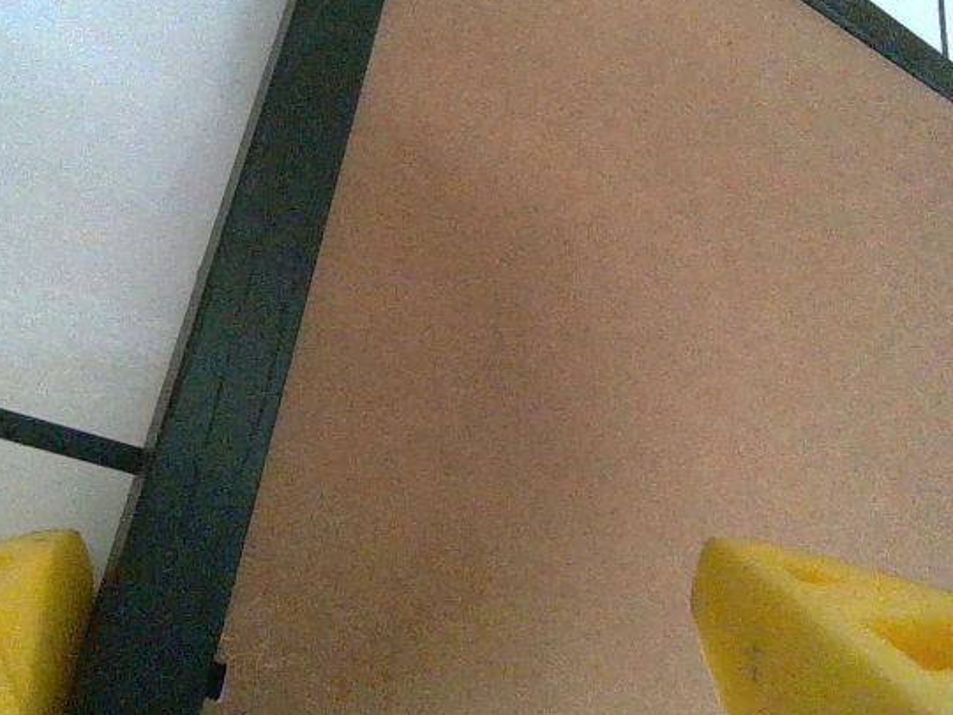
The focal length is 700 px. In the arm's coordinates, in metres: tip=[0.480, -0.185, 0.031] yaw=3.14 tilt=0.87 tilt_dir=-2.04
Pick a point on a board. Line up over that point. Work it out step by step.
Board: pixel (583, 331)
Spot straight below the gripper: (321, 562)
Offset right in the image ≈ 0.059 m
Offset up in the image ≈ 0.046 m
Image right, in the arm's axes = (cos(yaw), sin(yaw)) = (cos(3.14), sin(3.14)) = (-1.000, 0.002)
Image up, in the arm's axes = (-sin(yaw), cos(yaw)) = (-0.002, -1.000)
Move = offset right * image right + offset up * image up = 0.059 * (-1.000, 0.002) + 0.046 * (-0.002, -1.000) = (-0.059, -0.046) m
Goal = tip + move = (0.480, -0.185) + (-0.059, -0.046) = (0.421, -0.231) m
Length of the move = sqrt((-0.059)^2 + (-0.046)^2) = 0.075 m
Lined up already (within 0.02 m)? 0.075 >= 0.02, so no
